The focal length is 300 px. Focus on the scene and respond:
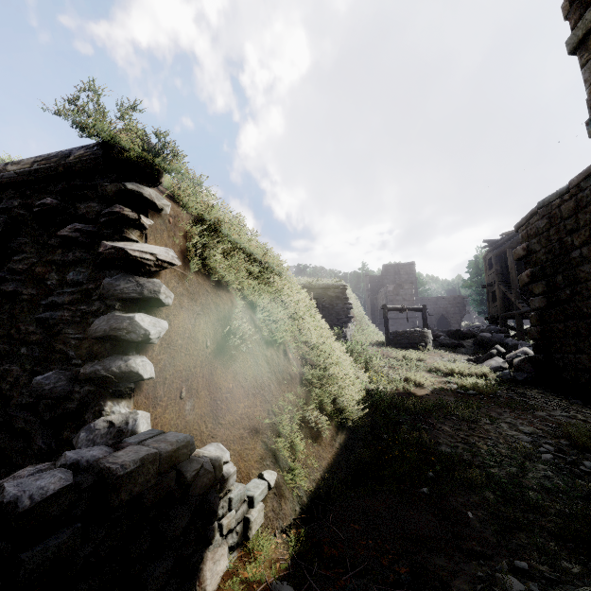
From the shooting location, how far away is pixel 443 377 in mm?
8333

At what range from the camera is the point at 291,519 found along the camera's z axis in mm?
2502

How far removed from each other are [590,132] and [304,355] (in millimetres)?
6219

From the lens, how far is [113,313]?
1.86m

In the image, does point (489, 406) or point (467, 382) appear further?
point (467, 382)

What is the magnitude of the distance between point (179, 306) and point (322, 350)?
276 cm

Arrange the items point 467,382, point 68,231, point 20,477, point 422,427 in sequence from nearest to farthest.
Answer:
point 20,477 → point 68,231 → point 422,427 → point 467,382

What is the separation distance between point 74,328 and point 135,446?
3.67ft

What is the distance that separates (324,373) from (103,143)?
330 cm

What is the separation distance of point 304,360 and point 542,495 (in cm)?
305

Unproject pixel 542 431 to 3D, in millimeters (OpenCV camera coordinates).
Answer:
(4281, 2365, 5272)

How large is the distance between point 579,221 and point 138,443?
32.2ft

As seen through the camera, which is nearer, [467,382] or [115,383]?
[115,383]

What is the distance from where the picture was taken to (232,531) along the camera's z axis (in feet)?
6.44

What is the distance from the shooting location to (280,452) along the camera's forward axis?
108 inches

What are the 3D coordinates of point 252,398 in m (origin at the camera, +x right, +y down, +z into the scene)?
(-0.40, 0.94, 2.75)

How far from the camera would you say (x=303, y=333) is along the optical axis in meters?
4.49

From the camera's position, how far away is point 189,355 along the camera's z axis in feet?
7.66

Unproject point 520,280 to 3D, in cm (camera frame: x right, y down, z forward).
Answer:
(707, -47, 957)

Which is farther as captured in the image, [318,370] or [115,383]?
[318,370]

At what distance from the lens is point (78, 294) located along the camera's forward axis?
2.10m

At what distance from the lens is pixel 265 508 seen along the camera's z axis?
92.9 inches

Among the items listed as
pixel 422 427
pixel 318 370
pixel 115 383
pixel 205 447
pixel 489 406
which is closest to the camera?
pixel 115 383
